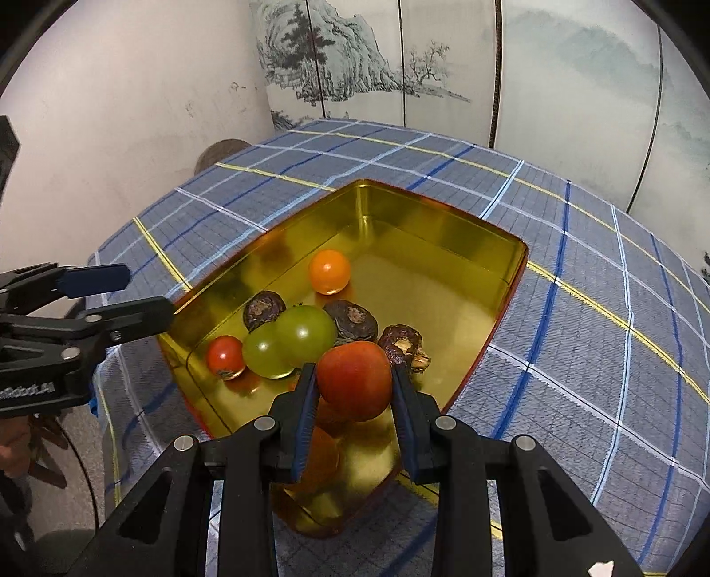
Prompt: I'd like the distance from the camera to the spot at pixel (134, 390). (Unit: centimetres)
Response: around 17.3 centimetres

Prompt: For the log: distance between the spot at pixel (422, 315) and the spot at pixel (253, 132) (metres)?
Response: around 1.847 metres

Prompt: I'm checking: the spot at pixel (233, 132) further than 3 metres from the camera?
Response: no

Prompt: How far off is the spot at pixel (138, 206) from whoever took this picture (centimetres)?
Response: around 117.4 centimetres

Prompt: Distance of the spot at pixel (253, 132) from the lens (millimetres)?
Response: around 1473 millimetres

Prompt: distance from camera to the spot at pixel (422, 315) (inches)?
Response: around 8.0 inches

